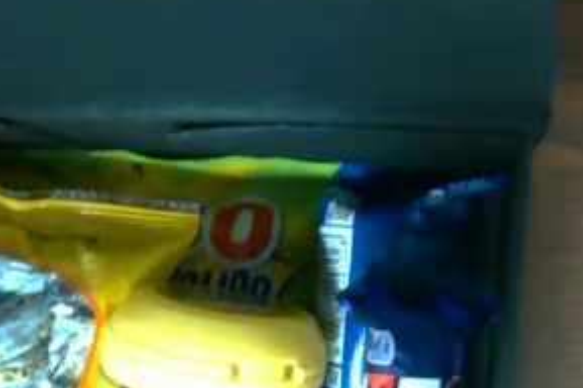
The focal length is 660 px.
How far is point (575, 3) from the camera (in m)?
0.20
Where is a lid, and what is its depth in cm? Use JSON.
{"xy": [228, 358], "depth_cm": 14.6}
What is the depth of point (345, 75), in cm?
13.1
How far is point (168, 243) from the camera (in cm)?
17.8
